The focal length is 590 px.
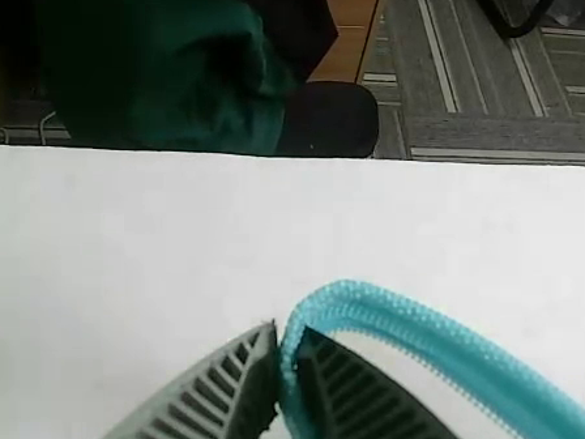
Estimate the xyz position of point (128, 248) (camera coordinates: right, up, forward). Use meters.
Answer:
(-0.088, -0.016, 0.320)

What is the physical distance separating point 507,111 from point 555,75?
21.7 cm

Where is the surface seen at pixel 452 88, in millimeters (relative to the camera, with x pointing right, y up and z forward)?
(419, 344, 1527)

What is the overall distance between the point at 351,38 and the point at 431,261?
106.5 cm

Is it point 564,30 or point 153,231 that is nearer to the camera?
point 153,231

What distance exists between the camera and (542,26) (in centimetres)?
166.1

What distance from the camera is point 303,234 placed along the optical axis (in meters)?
0.334

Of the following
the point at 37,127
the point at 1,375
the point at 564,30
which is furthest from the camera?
the point at 564,30

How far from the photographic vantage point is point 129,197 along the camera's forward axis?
33.3 cm

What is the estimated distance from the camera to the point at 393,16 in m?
1.622

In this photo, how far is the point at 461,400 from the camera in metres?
0.303

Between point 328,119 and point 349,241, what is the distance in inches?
28.90

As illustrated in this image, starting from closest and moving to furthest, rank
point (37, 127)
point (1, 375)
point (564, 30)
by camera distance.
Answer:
point (1, 375) → point (37, 127) → point (564, 30)

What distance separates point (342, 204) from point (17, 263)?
0.582 feet

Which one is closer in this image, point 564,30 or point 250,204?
point 250,204

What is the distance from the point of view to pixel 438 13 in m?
1.646

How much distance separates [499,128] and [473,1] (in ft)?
1.455

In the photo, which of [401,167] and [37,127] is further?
[37,127]

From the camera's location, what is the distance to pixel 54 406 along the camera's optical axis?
281mm

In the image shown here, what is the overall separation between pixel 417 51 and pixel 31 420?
147.6 centimetres

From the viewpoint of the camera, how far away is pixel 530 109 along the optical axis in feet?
4.988

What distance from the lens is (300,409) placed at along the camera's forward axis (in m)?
0.120

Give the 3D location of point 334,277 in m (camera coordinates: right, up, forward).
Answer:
(0.023, -0.032, 0.325)
